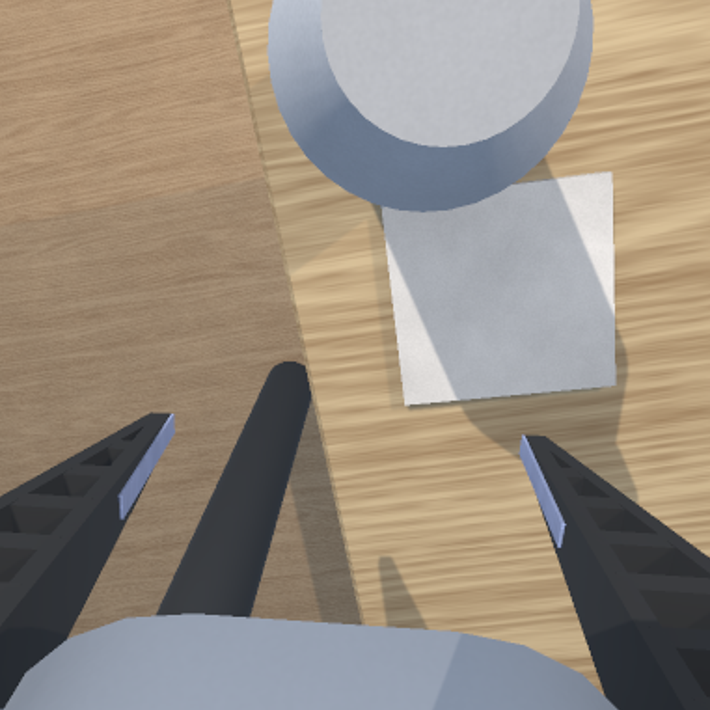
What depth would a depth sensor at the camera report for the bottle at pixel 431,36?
~7.4 cm

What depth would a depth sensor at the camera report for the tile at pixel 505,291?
~24.1 cm

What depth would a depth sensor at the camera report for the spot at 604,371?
~25.0 cm

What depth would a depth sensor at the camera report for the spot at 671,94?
~21.8 cm

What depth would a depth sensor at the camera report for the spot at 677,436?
~26.3 cm

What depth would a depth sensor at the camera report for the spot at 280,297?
~115.4 cm

